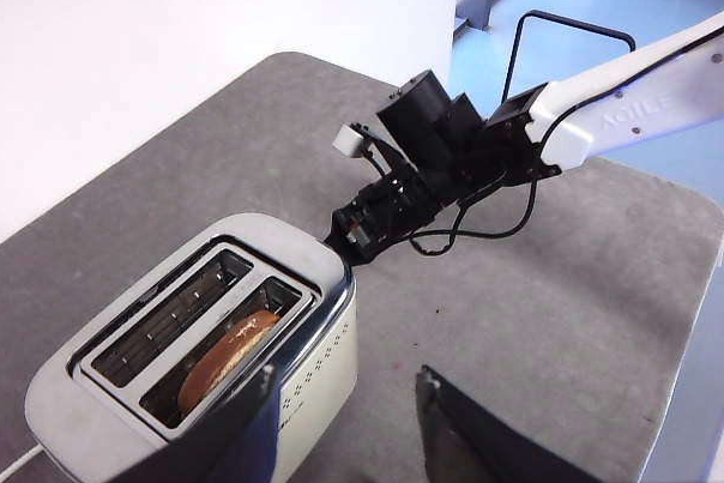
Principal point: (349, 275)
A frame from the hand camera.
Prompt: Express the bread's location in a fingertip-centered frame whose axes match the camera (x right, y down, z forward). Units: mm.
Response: (-77, 16, 285)

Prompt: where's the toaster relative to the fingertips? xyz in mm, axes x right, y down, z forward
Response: (-173, 61, 250)

